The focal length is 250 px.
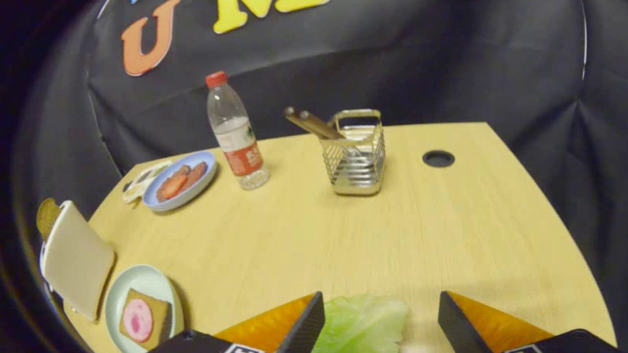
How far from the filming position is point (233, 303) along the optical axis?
24.7 cm

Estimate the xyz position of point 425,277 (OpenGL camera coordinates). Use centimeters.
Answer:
(11.0, -12.3, -22.3)

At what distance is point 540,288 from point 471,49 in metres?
0.644

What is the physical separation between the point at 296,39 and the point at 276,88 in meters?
0.166

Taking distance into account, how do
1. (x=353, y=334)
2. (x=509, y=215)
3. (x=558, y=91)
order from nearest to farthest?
1. (x=353, y=334)
2. (x=509, y=215)
3. (x=558, y=91)

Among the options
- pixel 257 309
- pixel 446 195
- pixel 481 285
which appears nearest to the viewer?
pixel 481 285

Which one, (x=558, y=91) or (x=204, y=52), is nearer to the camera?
(x=558, y=91)

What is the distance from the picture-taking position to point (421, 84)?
577 millimetres

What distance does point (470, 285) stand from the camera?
0.194 m

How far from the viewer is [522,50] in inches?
15.83

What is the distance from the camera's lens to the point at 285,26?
56.4 cm

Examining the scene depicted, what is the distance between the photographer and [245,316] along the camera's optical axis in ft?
0.748

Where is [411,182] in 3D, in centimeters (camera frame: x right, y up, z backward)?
(15.0, -1.1, -36.9)

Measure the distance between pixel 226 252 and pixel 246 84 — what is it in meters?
0.560

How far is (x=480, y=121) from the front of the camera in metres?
0.578

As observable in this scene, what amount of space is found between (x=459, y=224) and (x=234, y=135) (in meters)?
0.370

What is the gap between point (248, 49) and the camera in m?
0.622

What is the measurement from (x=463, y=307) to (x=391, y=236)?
191 mm

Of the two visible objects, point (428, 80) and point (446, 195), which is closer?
point (446, 195)

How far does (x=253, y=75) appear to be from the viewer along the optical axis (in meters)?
0.662

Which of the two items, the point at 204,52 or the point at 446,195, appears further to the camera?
the point at 204,52

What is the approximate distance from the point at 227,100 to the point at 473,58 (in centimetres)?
59.3

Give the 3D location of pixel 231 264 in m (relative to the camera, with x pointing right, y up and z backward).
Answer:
(-0.118, -0.130, -0.304)
